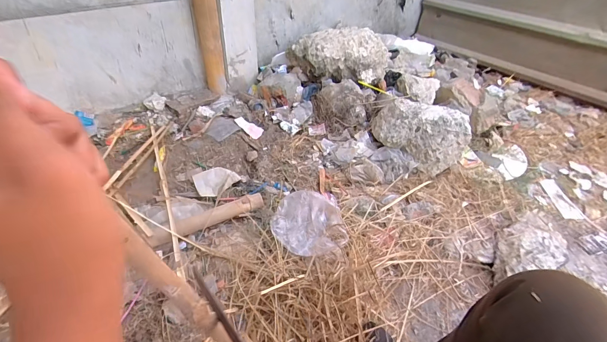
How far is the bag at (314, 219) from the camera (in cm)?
85.9
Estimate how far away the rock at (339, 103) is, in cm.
134.2
